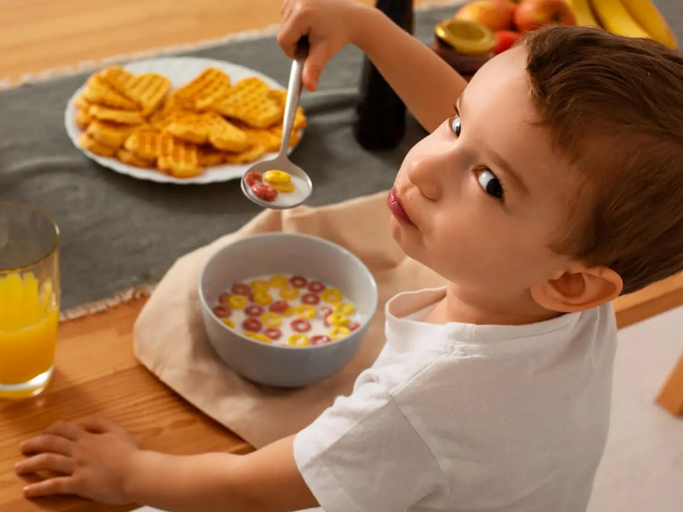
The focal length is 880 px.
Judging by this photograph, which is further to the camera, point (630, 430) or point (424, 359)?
point (630, 430)

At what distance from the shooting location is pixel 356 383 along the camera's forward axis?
29.6 inches

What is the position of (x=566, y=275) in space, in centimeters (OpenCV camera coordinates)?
(18, 2, 70)

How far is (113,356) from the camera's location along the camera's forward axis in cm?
88

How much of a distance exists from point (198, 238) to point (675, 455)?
3.88 feet

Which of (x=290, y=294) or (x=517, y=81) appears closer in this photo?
(x=517, y=81)

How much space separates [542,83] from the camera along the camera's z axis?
0.63 metres

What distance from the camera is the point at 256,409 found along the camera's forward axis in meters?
0.83

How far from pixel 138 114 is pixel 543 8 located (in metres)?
0.61

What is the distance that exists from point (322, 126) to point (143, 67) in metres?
0.26

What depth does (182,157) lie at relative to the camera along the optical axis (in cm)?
108

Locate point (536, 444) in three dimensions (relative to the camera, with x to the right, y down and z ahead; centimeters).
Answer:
(16, 16, 74)

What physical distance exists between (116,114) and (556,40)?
0.63 meters

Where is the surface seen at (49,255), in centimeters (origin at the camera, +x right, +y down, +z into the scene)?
(-26, 0, 78)

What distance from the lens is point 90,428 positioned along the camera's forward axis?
80 cm

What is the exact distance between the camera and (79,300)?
3.04 feet

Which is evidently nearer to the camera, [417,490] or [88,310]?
[417,490]

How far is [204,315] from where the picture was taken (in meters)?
0.86

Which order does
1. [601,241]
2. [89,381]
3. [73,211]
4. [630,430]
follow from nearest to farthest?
[601,241]
[89,381]
[73,211]
[630,430]

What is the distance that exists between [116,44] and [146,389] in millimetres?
642

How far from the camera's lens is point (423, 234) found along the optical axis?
715mm

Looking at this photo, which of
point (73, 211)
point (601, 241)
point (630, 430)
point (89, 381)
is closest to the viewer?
point (601, 241)

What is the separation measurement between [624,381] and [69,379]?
1.35 metres
